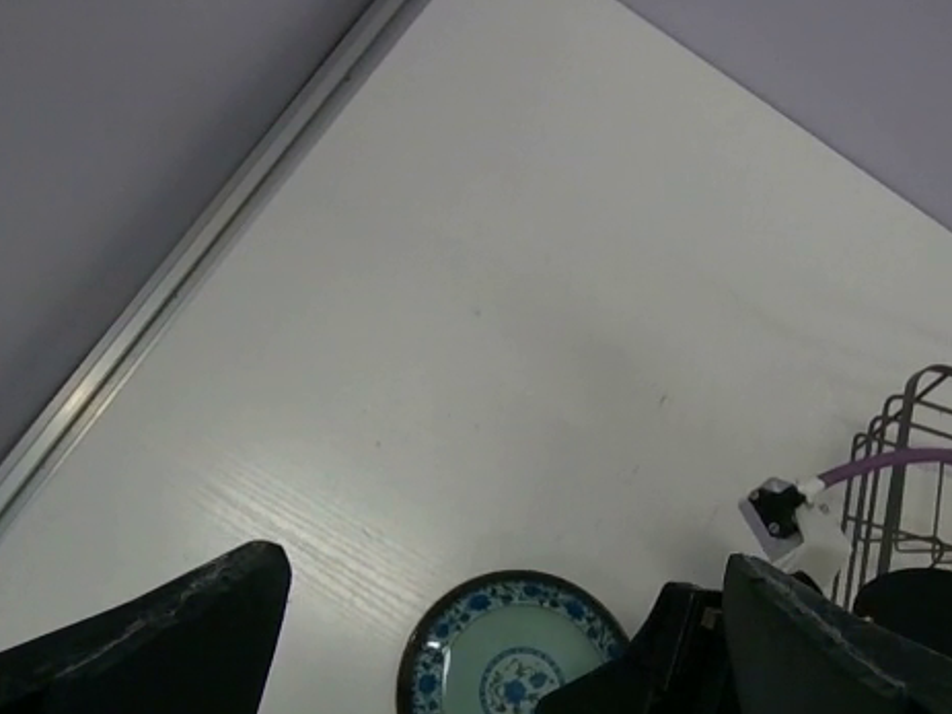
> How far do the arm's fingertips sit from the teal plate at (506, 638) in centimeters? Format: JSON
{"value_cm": 36.3}
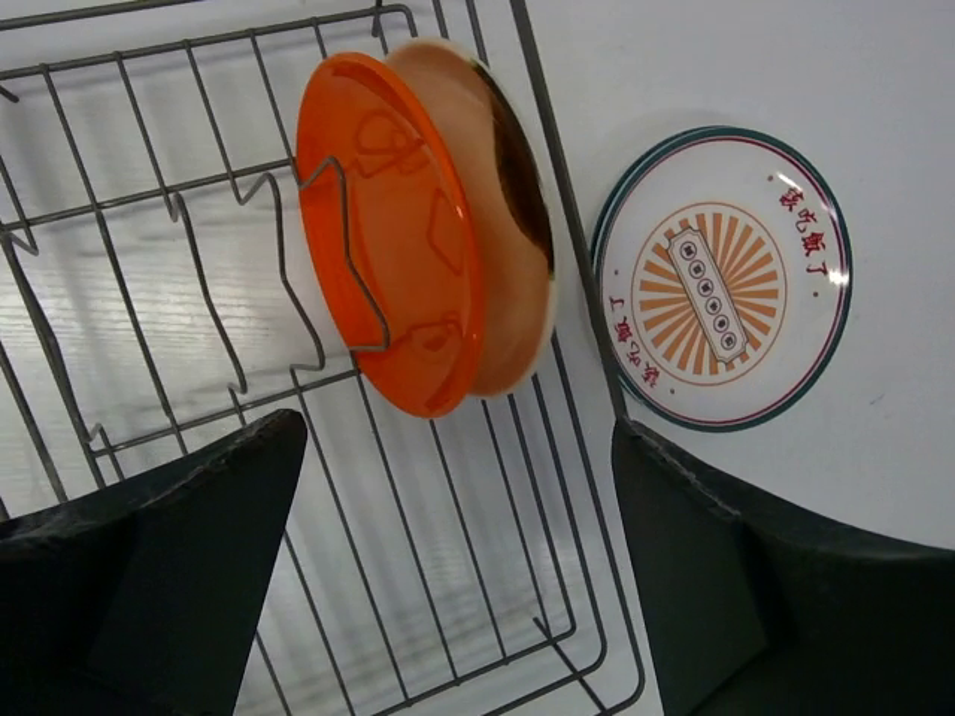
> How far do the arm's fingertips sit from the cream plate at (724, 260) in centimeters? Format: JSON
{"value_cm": 27.4}
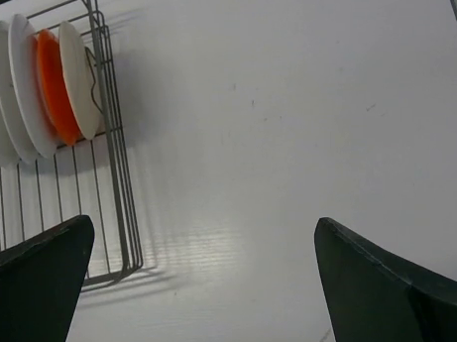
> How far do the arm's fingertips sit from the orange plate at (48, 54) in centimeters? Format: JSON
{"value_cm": 38.9}
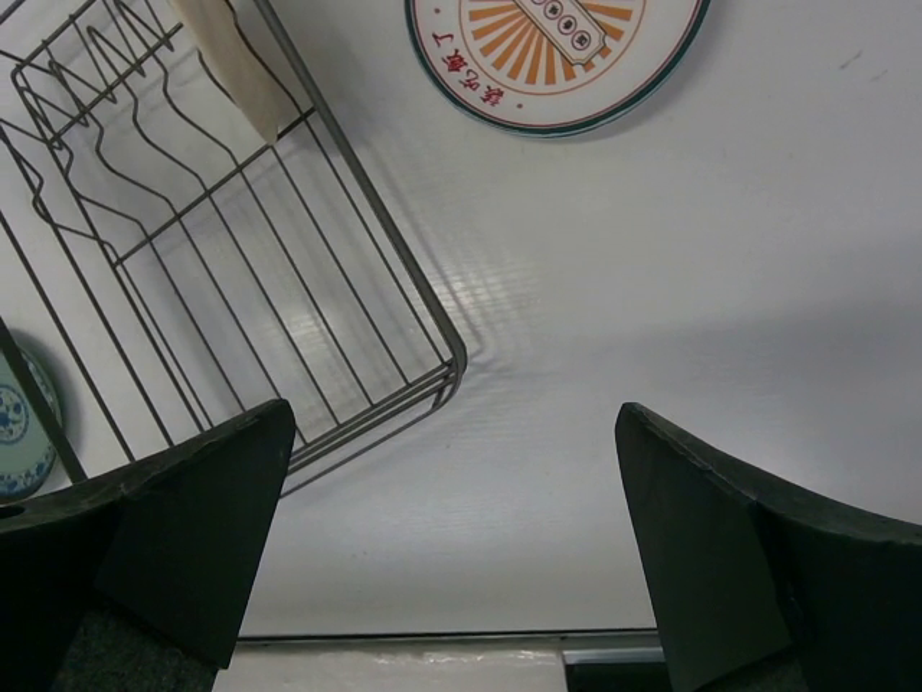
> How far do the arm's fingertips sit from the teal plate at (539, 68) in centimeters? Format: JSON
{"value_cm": 27.1}
